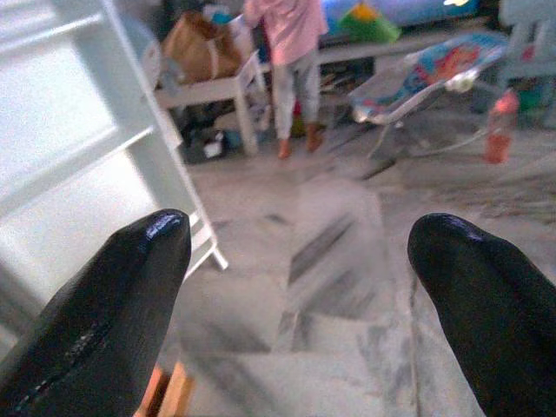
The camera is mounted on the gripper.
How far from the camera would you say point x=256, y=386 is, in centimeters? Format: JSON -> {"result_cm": 87.8}
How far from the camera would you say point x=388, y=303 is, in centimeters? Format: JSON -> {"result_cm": 97.4}
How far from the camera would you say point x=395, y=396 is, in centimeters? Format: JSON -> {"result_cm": 81.1}
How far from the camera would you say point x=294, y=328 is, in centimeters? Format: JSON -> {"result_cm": 97.4}
